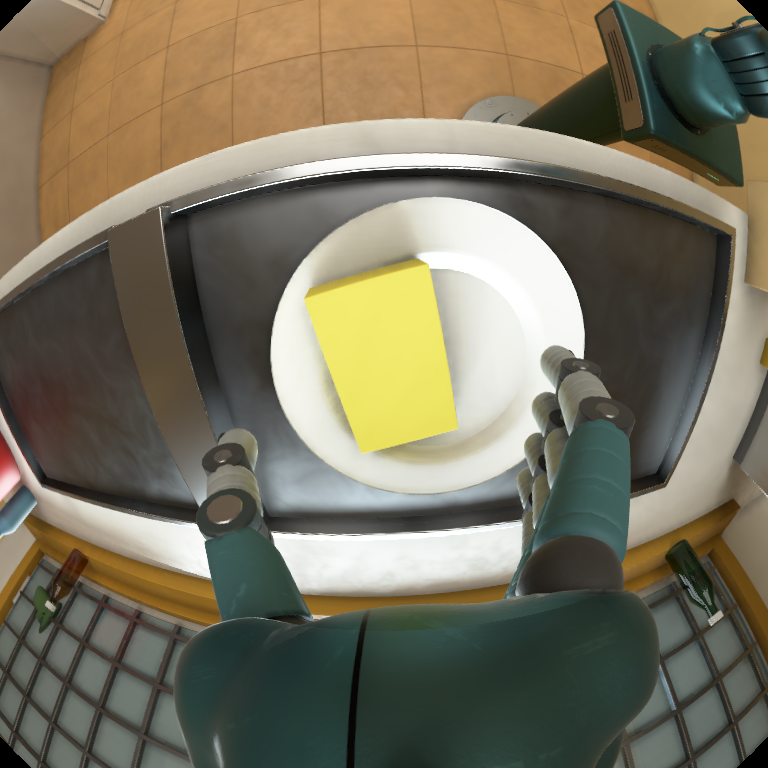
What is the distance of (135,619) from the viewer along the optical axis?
1.333 feet

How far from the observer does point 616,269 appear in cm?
21.3

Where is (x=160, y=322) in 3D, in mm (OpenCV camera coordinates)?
(-176, -48, 201)

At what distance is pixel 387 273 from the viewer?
0.183m

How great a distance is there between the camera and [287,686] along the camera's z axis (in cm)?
2.1

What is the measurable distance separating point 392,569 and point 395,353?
35.6cm

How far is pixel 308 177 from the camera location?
172mm

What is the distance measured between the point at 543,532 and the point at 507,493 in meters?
0.314

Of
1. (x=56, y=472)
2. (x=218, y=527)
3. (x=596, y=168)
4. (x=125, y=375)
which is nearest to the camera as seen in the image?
(x=218, y=527)

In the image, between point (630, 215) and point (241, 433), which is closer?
point (241, 433)

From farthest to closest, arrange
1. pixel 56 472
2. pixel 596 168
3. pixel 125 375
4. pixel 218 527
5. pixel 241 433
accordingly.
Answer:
pixel 56 472 → pixel 125 375 → pixel 596 168 → pixel 241 433 → pixel 218 527

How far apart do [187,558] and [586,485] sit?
0.625m

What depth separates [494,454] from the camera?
0.909 feet

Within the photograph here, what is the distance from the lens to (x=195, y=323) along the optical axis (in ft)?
0.735

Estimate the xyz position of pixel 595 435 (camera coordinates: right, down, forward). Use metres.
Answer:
(0.049, 0.012, 0.061)

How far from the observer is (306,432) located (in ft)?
0.867

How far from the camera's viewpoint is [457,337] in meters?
0.239

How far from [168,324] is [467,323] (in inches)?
9.23

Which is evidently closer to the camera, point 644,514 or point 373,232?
point 373,232

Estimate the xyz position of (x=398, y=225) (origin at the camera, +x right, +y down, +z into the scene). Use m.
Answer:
(0.010, -0.106, 0.192)

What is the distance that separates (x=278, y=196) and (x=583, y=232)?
24.3 cm

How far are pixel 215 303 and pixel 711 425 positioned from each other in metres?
0.688

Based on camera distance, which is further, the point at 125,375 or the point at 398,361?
the point at 125,375
